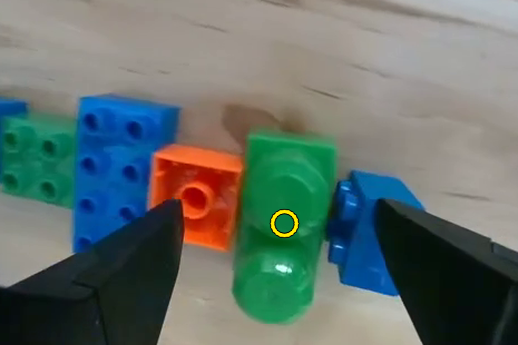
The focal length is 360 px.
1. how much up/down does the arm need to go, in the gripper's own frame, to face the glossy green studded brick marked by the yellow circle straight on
7 mm down
